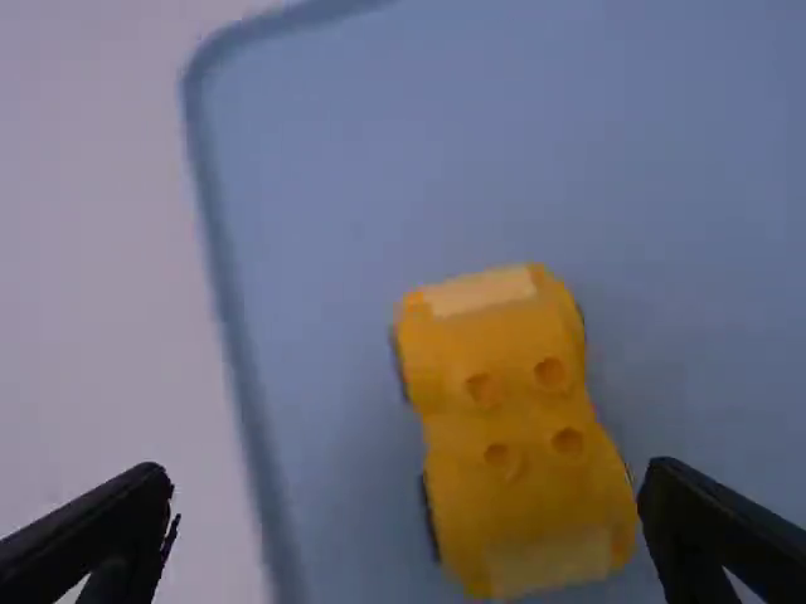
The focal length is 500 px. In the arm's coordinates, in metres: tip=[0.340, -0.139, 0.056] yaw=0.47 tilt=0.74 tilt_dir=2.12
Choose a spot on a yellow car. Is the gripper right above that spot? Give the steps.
Yellow car: at (516, 429)
Going straight down, the gripper lands at: (427, 472)
Gap right in the picture ≈ 0.025 m
Gap up in the picture ≈ 0.012 m
Picture right, in the arm's axes = (cos(yaw), sin(yaw)) = (cos(0.47), sin(0.47)) = (0.892, 0.453)
Picture up, in the arm's axes = (-sin(yaw), cos(yaw)) = (-0.453, 0.892)
Move = gap right × picture right + gap up × picture up = 0.025 × (0.892, 0.453) + 0.012 × (-0.453, 0.892) = (0.017, 0.022) m
Goal = tip + move = (0.340, -0.139) + (0.017, 0.022) = (0.357, -0.117) m
Distance to move = √(0.017² + 0.022²) = 0.028 m
Lined up (within 0.02 m)? 0.028 ≥ 0.02, so no
